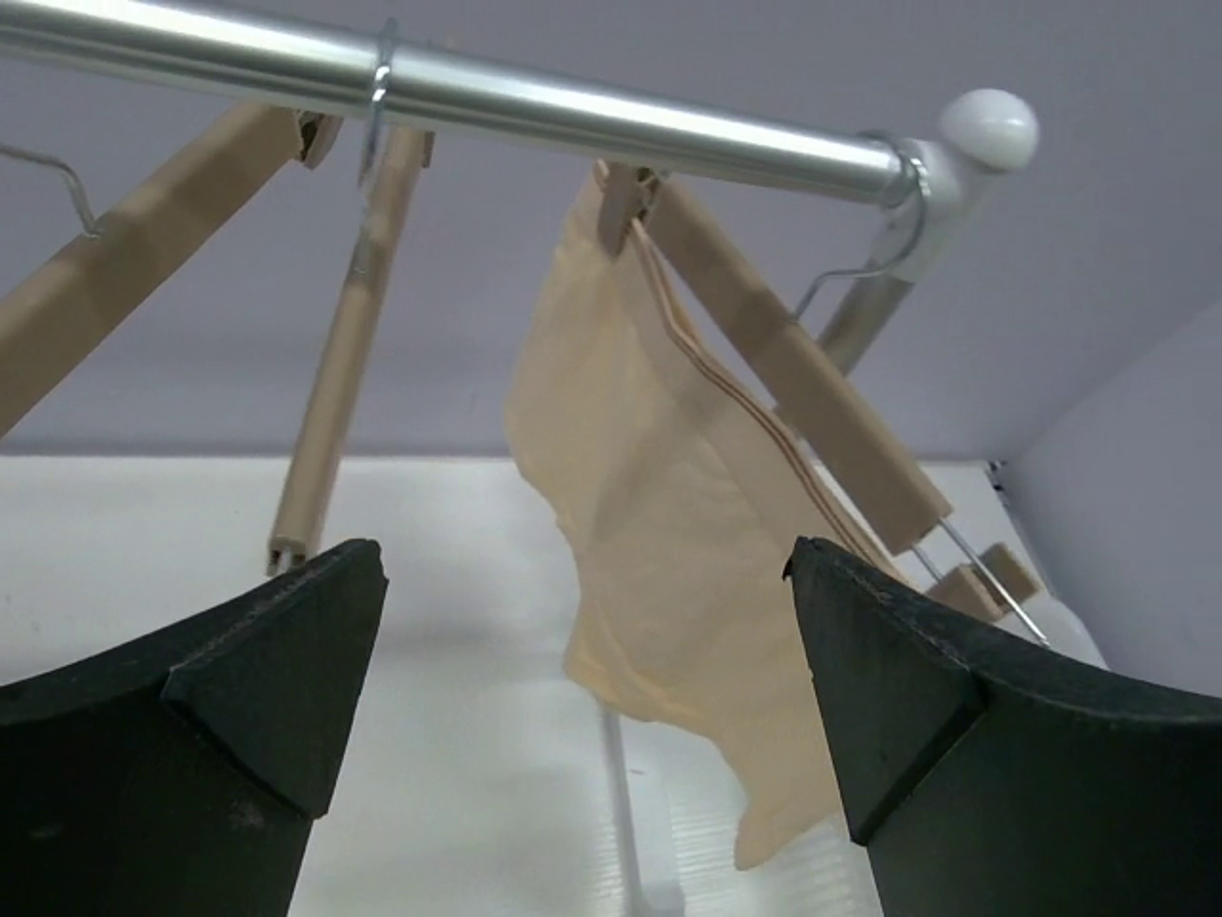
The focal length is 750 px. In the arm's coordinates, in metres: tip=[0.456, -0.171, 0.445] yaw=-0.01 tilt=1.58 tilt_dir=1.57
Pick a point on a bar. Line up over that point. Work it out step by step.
Bar: pixel (188, 46)
Spot straight below the gripper: (397, 908)
Gap right in the image ≈ -0.103 m
Gap up in the image ≈ 0.094 m
Image right, in the arm's axes = (cos(yaw), sin(yaw)) = (cos(-0.01), sin(-0.01)) = (1.000, -0.010)
Image up, in the arm's axes = (-sin(yaw), cos(yaw)) = (0.010, 1.000)
Move = gap right · image right + gap up · image up = -0.103 · (1.000, -0.010) + 0.094 · (0.010, 1.000) = (-0.102, 0.095) m
Goal = tip + move = (0.456, -0.171) + (-0.102, 0.095) = (0.354, -0.076) m
Distance to move = √((-0.102)² + 0.095²) = 0.139 m
Lined up to begin with (within 0.02 m)? 0.139 ≥ 0.02, so no
